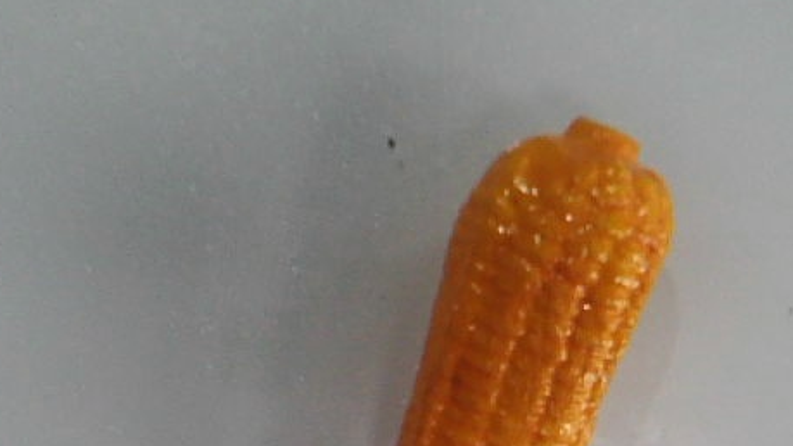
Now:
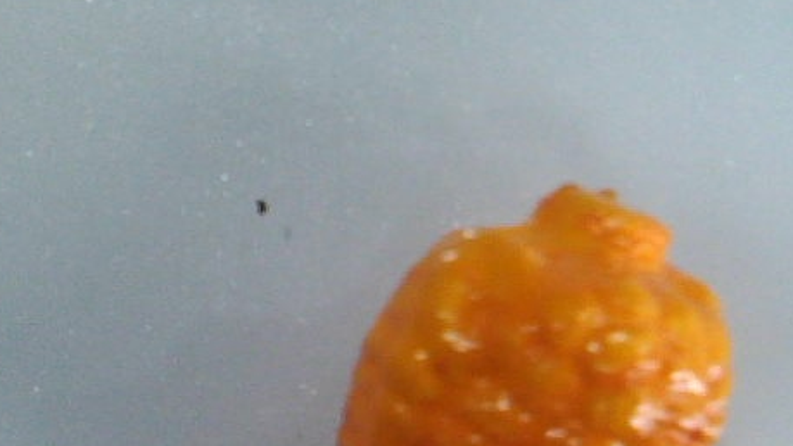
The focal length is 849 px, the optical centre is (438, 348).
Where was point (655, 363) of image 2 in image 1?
[629, 200]
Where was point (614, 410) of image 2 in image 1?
[607, 223]
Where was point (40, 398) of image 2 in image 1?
[243, 260]
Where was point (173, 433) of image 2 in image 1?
[325, 286]
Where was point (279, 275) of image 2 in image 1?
[399, 187]
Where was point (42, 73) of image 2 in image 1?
[265, 58]
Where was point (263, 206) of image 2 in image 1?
[392, 145]
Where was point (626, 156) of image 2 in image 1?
[616, 121]
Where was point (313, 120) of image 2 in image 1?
[427, 92]
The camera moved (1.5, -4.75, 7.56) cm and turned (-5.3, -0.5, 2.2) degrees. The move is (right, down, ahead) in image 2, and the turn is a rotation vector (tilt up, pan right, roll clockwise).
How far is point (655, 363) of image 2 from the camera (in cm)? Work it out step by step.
Same point in image 1: (629, 200)
Lens distortion: small
Without the rotation = (629, 200) rotated by (5.3, 0.5, -2.2) degrees = (633, 110)
Disparity in y = 110 - 363 = -253 px
Pixels from centre = 110 - 348 = -238 px
Depth = (focal length × move down - pixels from centre × move ahead) / disparity = (849 × (-4.75) - (-238) × 7.56) / (-253) = (-4032.75 - (-1799.28)) / (-253) = -2233.47 / (-253) = 8.8 cm
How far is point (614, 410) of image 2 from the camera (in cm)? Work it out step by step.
Same point in image 1: (607, 223)
Lens distortion: small
Without the rotation = (607, 223) rotated by (5.3, 0.5, -2.2) degrees = (611, 134)
Disparity in y = 134 - 410 = -276 px
Pixels from centre = 134 - 348 = -214 px
Depth = (focal length × move down - pixels from centre × move ahead) / disparity = (849 × (-4.75) - (-214) × 7.56) / (-276) = (-4032.75 - (-1617.84)) / (-276) = -2414.91 / (-276) = 8.7 cm
